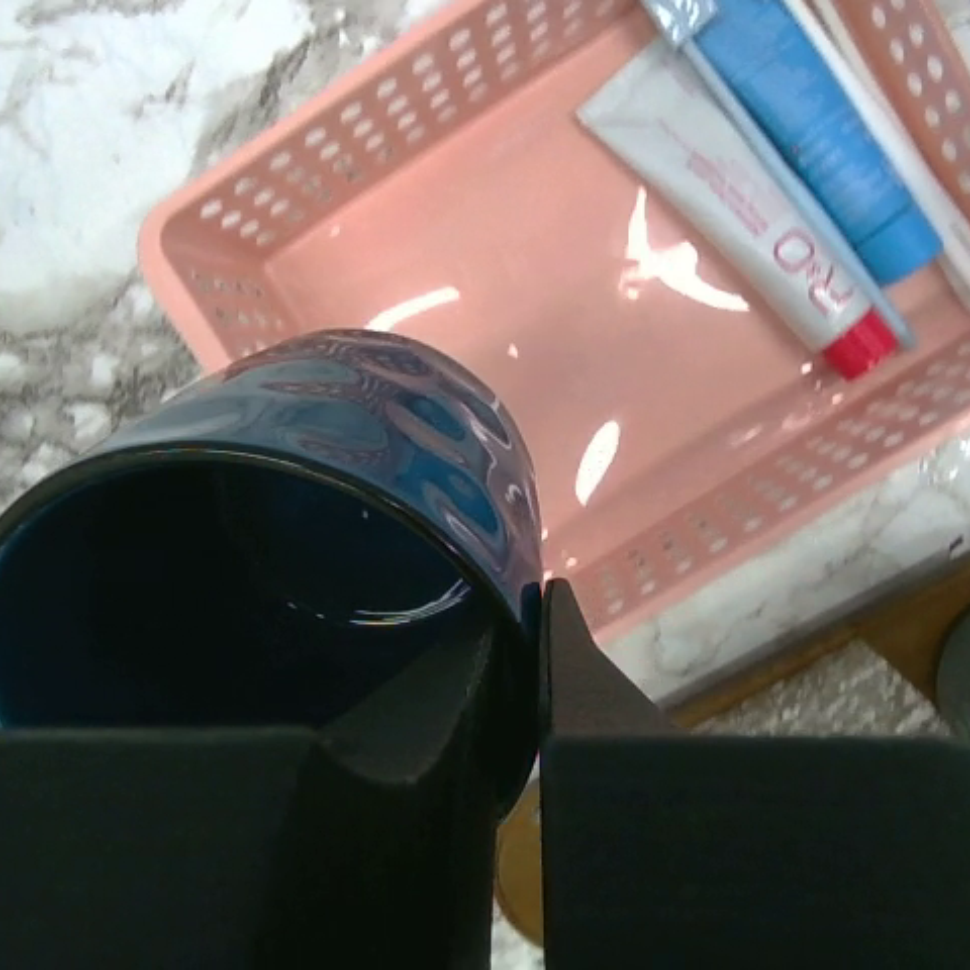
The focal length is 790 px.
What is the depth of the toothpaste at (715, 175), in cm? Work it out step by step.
Actual size: about 16.0 cm
Edges: (617, 77), (892, 351)
Apparent size = sqrt((892 - 617)^2 + (351 - 77)^2) = 388 px
Distance = focal length * actual size / apparent size = 790 * 16.0 / 388 = 32.6 cm
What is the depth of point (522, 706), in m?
0.121
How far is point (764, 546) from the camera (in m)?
0.280
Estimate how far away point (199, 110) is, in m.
0.338
